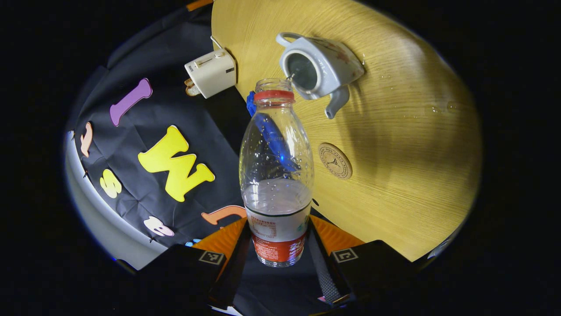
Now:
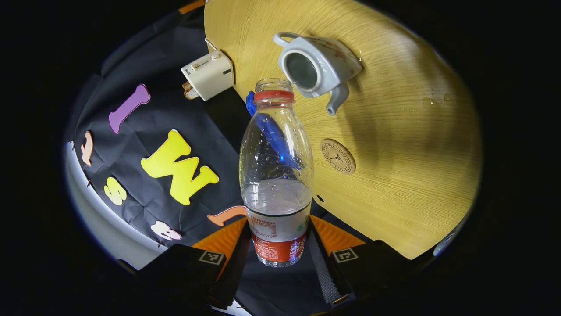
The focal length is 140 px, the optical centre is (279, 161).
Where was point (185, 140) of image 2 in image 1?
[183, 137]
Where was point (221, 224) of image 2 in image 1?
[214, 222]
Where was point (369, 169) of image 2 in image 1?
[366, 175]
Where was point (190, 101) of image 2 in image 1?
[191, 97]
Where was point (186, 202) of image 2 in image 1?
[181, 199]
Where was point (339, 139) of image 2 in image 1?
[337, 143]
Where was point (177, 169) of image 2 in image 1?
[173, 165]
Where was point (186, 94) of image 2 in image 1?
[188, 90]
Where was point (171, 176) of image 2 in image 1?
[167, 172]
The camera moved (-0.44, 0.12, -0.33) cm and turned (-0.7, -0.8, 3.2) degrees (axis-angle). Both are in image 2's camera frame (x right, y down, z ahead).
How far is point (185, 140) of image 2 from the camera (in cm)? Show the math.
In image 1: (183, 137)
Lens distortion: too large to triangulate
Depth by eye ≈ 52.0 cm
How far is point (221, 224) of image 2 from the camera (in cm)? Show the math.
In image 1: (214, 222)
Lens distortion: too large to triangulate
Depth by eye ≈ 63.6 cm
